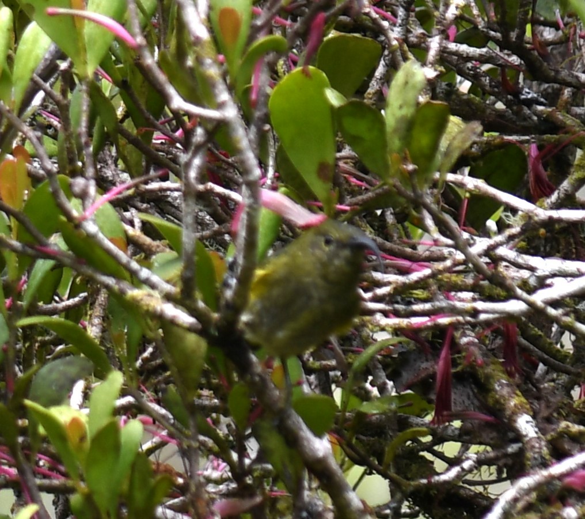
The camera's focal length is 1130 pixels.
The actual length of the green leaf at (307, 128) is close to 2.1 inches.
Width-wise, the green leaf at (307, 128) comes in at 0.8 inches.
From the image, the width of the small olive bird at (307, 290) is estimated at 1.5 inches.
